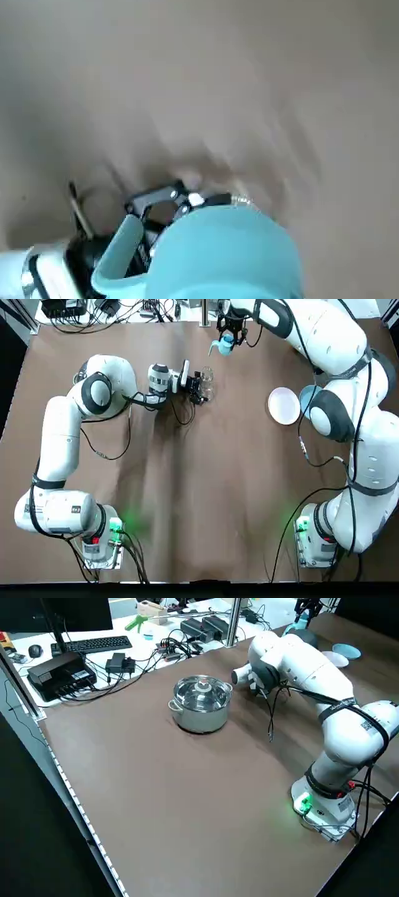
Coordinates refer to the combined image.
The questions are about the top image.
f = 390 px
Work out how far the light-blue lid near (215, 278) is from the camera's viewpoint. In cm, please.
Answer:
12.1 centimetres
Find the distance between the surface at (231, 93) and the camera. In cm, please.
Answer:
39.2 centimetres
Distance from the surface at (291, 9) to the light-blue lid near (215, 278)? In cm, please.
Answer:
30.2 centimetres
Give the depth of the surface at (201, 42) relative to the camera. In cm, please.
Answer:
39.1 centimetres
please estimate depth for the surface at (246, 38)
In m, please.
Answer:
0.376 metres
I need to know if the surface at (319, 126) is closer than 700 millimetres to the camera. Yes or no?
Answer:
Yes
